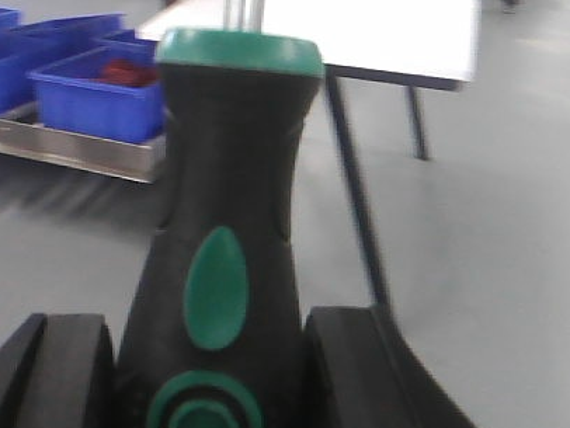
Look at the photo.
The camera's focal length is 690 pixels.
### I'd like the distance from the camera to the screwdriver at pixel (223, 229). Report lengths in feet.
Roughly 0.3 ft.

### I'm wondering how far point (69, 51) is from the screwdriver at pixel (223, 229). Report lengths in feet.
Just about 7.4 ft.

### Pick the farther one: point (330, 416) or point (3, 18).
Point (3, 18), it's more distant.

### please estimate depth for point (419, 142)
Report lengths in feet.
Roughly 8.5 ft.

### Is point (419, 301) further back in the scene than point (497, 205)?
no

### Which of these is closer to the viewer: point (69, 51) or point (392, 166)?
Point (69, 51) is in front.

